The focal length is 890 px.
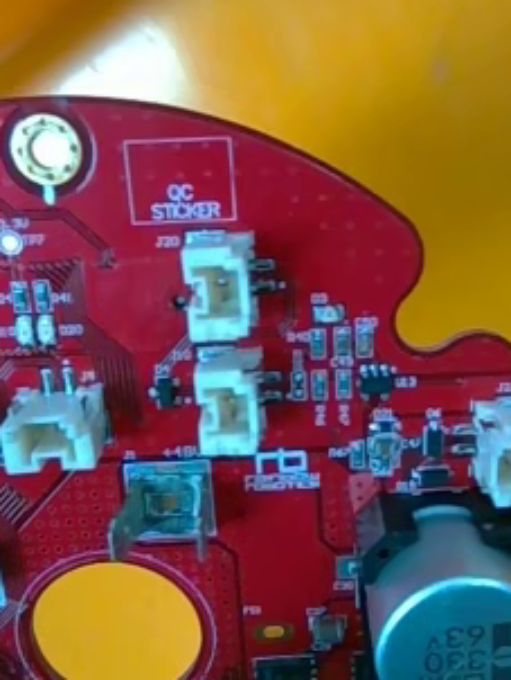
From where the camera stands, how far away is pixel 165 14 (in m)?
0.17

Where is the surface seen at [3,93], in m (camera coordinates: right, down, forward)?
(-0.049, -0.047, 0.181)

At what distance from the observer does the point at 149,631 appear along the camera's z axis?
217mm

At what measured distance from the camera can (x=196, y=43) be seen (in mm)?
175

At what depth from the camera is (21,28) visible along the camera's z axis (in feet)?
0.56

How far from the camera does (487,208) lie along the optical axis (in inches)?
6.99

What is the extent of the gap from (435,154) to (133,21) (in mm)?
63

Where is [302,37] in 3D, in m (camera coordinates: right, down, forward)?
(0.009, -0.057, 0.173)

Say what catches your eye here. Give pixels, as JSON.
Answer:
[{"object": "circuit board", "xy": [154, 444]}]

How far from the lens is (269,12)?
0.17m

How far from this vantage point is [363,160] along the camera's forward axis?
178 mm

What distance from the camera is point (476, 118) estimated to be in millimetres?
173
